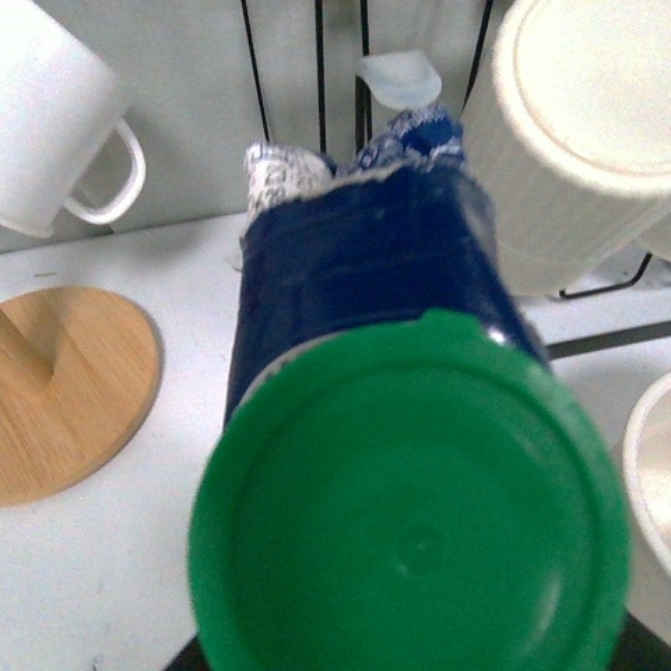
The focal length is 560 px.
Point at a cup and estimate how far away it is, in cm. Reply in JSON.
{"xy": [4, 108], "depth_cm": 17.6}
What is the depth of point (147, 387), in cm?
27.1
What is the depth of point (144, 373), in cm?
27.6
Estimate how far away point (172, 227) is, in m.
0.359
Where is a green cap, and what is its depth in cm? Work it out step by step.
Position in the image: (411, 502)
Edges: (200, 490), (621, 490)
Size in pixels = 621 - 200 = 421 px
True size ~ 4.0 cm
Distance = focal length * true size / size in pixels = 560 * 4.0 / 421 = 5.3 cm
